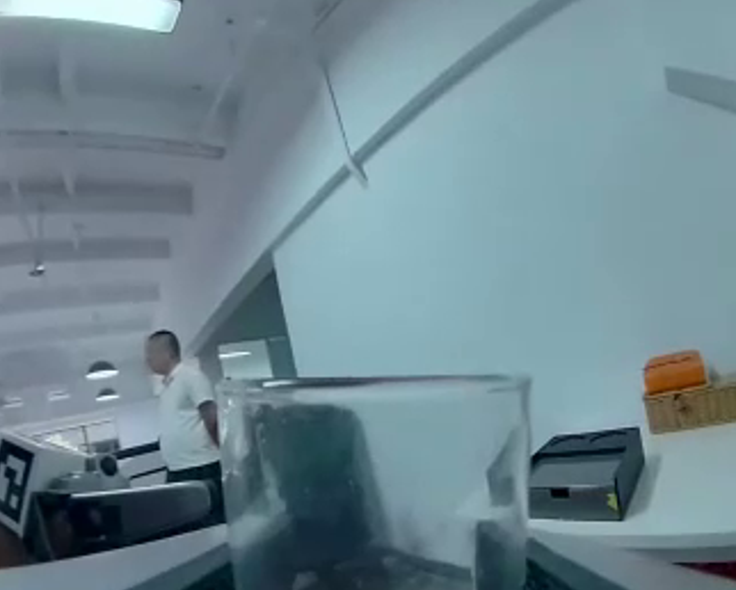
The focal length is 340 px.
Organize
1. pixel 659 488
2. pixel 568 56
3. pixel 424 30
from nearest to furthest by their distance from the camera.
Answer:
1. pixel 659 488
2. pixel 568 56
3. pixel 424 30

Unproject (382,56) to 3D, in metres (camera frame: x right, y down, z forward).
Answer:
(0.055, -1.094, 1.448)

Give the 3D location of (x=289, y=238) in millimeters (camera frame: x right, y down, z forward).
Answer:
(-501, -360, 2192)

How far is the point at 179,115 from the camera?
2.46 metres

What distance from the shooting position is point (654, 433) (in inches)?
25.69

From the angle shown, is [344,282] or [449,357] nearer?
[449,357]

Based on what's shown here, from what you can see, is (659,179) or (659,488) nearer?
(659,488)

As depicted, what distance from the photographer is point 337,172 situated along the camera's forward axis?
67.38 inches

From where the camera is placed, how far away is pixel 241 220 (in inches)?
103.34

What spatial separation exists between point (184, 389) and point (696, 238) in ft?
7.12

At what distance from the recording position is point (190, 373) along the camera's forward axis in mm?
1726

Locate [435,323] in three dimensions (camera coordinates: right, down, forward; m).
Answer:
(0.268, 0.112, 1.351)

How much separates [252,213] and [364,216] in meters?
1.17

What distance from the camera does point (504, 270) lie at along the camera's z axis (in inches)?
44.30

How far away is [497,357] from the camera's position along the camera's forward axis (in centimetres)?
114.8

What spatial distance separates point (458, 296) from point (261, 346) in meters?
4.42

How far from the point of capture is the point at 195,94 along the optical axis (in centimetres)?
240.6

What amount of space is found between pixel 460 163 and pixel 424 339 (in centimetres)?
70.4

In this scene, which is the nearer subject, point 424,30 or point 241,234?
point 424,30

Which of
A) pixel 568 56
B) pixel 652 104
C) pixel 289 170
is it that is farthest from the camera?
pixel 289 170

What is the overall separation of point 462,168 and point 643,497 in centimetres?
115.2

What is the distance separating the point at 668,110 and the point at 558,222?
455 millimetres

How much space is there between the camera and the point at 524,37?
1.01m
